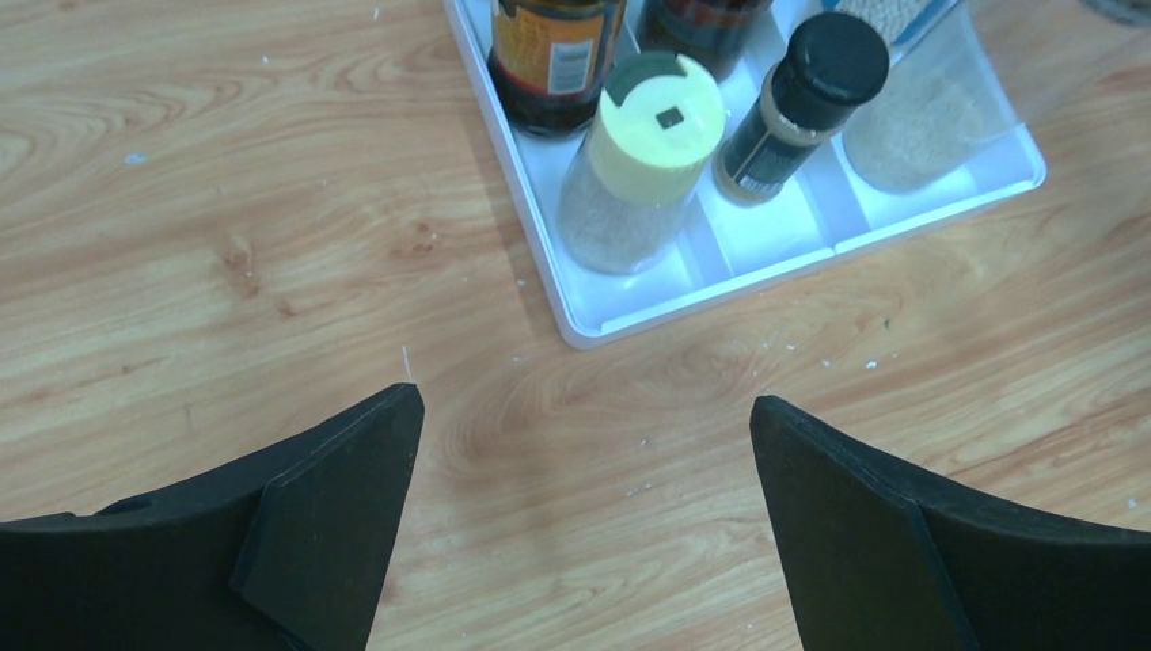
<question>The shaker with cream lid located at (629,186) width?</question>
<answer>It's about 1.8 inches across.</answer>
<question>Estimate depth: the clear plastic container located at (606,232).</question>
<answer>The depth is 10.3 inches.</answer>
